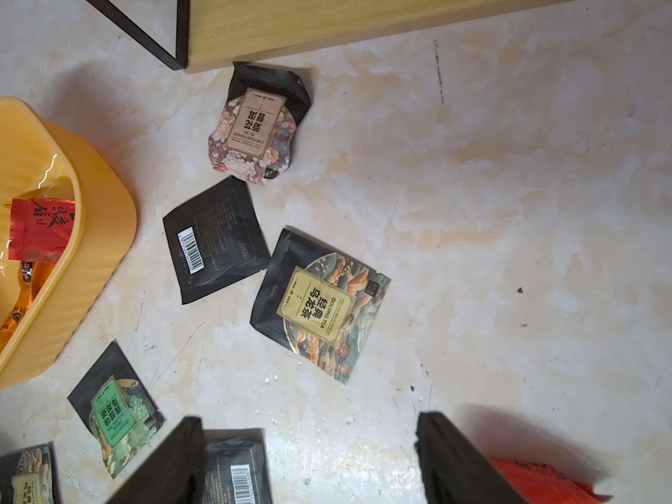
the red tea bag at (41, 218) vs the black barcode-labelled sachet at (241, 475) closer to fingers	the black barcode-labelled sachet
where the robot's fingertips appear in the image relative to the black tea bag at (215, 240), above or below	below
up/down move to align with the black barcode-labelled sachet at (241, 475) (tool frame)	down by 17.4 cm
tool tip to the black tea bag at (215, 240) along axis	18.7 cm
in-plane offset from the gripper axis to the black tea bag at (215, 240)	left by 8.0 cm / down by 2.0 cm
